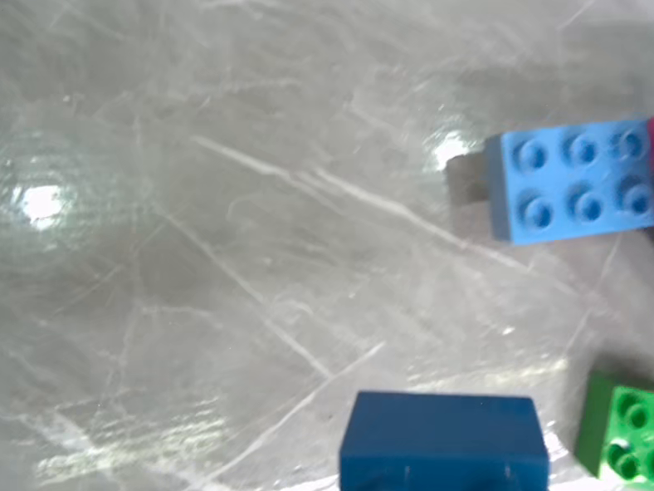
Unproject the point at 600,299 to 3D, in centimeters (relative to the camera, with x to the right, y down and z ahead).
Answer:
(10.4, 1.9, 19.7)

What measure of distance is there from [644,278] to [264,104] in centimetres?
15.3

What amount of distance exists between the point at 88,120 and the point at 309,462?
0.13m

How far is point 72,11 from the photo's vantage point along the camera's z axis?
0.19 metres

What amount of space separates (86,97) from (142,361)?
8.1cm

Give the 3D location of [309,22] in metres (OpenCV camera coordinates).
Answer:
(-0.005, -0.072, 0.194)

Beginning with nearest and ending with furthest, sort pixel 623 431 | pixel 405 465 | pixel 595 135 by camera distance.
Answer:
pixel 405 465 → pixel 595 135 → pixel 623 431

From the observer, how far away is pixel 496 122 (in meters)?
0.20

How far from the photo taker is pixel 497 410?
0.09 m

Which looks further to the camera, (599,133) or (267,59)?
(267,59)

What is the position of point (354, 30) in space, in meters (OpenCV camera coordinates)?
(0.011, -0.071, 0.194)

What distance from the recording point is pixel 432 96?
19.4cm

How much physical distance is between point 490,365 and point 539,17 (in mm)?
122

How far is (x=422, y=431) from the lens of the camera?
8.9cm

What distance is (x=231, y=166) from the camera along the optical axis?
0.642ft

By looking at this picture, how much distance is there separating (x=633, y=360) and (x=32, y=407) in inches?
8.07

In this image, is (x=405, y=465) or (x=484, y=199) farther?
(x=484, y=199)

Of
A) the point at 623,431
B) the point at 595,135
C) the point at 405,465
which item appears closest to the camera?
the point at 405,465

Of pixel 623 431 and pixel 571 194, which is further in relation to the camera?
pixel 623 431

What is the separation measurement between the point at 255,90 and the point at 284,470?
0.12 m

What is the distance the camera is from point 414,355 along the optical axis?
198 mm

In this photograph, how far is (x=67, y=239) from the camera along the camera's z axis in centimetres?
19.7

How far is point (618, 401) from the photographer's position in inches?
7.08
